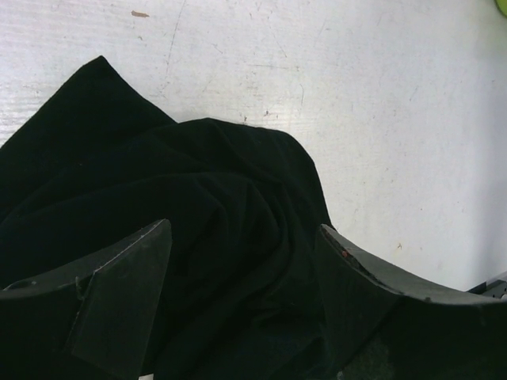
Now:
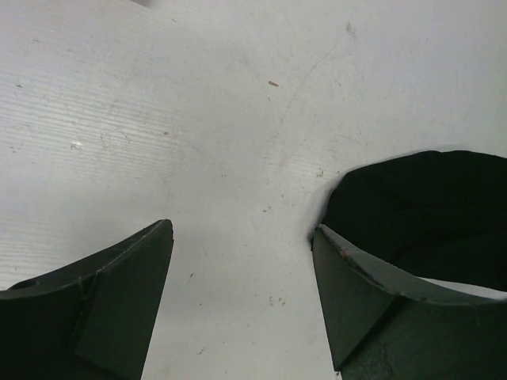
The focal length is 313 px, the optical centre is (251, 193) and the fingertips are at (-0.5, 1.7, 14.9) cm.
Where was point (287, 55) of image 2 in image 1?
out of view
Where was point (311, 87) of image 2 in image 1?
[199, 8]
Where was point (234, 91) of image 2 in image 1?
[81, 37]
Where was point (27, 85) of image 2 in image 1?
out of view
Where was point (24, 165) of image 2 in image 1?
out of view
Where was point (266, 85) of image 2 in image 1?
[130, 19]
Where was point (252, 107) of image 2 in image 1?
[117, 54]
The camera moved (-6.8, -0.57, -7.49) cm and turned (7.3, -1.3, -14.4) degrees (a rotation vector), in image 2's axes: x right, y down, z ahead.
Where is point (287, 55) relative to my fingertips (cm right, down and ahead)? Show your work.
In image 1: out of view, so can't triangulate
Depth ≈ 32.6 cm
Right of the camera ≈ 3.7 cm
Down from the camera ≈ -14.6 cm
From the fingertips = (right, down, depth) - fingertips = (3.7, -14.6, 32.6) - (-0.5, 1.7, 14.9) = (4.2, -16.3, 17.7) cm
Would closing now pinch that exact spot? no
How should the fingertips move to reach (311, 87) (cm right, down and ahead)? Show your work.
In image 1: (199, 8)
Lens distortion: small
With the camera's turn undone = (199, 8) rotated by (-7.3, 1.3, 14.4) degrees = (249, 53)
Shift in x = 249 - 311 = -62 px
Pixels from centre = 249 - 251 = -2 px
Depth = (focal length × move right - pixels from centre × move ahead) / shift = (313 × (-6.8) - (-2) × (-7.49)) / (-62) = (-2128.4 - 14.98) / (-62) = -2143.38 / (-62) = 34.6 cm
Right of the camera = (x - centre x) × depth / focal length = (311 - 251) × 34.6 / 313 = 6.6 cm
Down from the camera = (y - centre y) × depth / focal length = (87 - 193) × 34.6 / 313 = -11.7 cm
From the fingertips = (right, down, depth) - fingertips = (6.6, -11.7, 34.6) - (-0.5, 1.7, 14.9) = (7.1, -13.4, 19.7) cm
Would closing now pinch that exact spot? no
